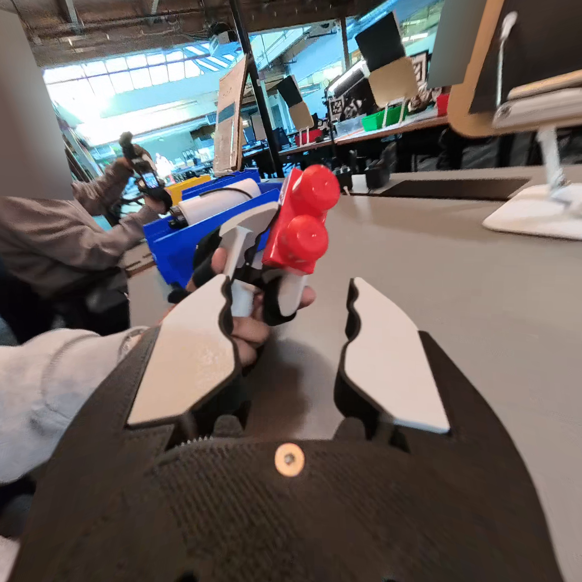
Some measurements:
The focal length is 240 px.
3D dist the grey table at (441, 283) to the surface at (535, 403) (cm) = 14.5
measured depth of the blue bin at (188, 236) (cm) = 40.8
the grey table at (441, 283)-the surface at (396, 536) closer to camera = surface at (396, 536)
the surface at (265, 152) observed depth (cm) = 404.6
camera-nearest of the surface at (352, 280) and the surface at (328, 423) = surface at (352, 280)
